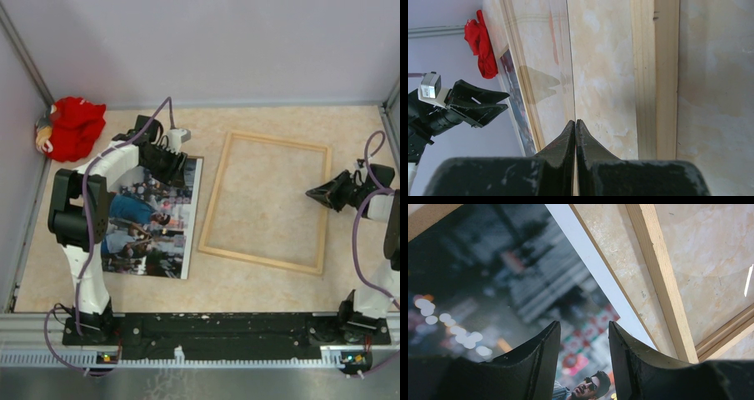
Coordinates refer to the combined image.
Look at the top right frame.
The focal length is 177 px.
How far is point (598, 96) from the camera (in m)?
0.17
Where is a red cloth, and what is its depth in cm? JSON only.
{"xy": [483, 47], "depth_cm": 69.7}
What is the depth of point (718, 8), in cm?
7.7
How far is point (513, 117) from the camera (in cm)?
76.2
